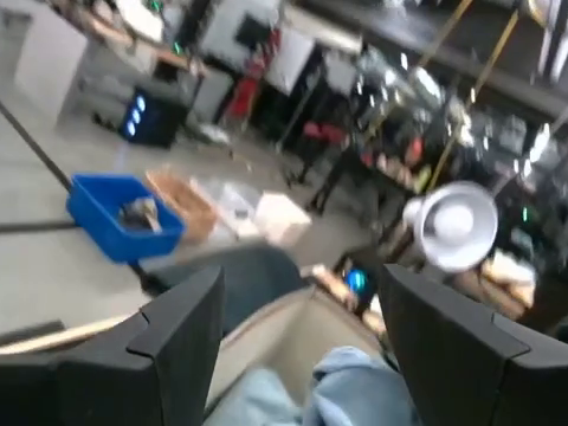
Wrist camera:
how far is the pale blue-grey garment near (357, 397) away from the gripper tips
In centimeters, please. 21.7
